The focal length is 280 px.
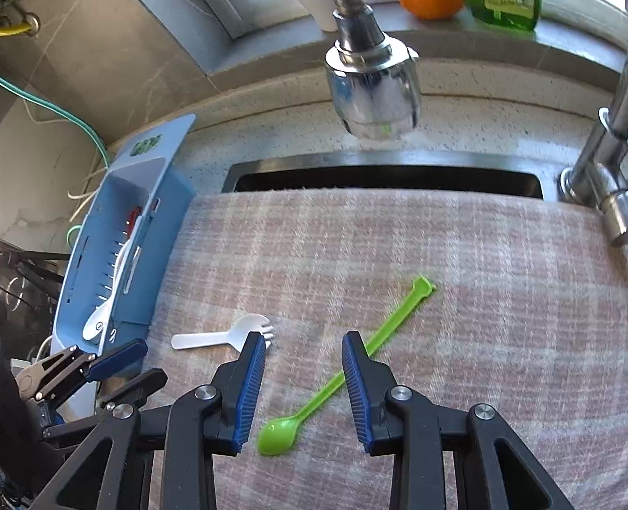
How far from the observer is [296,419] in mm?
174

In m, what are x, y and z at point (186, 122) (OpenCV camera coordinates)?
(-0.148, -0.157, 0.280)

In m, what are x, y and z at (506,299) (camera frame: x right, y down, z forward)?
(0.128, 0.028, 0.154)

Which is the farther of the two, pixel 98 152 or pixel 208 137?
pixel 98 152

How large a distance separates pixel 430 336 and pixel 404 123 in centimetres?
13.0

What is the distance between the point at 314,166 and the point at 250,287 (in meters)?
0.147

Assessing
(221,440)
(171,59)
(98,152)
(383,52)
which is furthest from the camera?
(98,152)

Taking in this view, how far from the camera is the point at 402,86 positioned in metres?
0.115

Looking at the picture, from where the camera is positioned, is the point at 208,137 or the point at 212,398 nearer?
the point at 212,398

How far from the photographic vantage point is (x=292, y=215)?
0.238m

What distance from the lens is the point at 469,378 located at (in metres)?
0.146

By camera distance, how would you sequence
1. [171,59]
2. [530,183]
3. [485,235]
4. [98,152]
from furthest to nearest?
[98,152], [171,59], [530,183], [485,235]

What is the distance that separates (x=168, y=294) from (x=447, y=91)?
0.385 metres

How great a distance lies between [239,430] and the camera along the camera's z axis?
6.5cm

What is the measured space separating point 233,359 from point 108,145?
591 millimetres

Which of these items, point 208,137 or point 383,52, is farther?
point 208,137

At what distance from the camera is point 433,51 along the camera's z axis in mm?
230

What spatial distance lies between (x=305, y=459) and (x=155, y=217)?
265 mm

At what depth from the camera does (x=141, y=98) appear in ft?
1.166

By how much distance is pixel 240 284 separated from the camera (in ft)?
0.761

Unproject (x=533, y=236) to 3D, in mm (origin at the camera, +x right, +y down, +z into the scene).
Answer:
(162, -16, 160)

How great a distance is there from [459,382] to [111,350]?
9.87 inches

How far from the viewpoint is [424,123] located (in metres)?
0.268
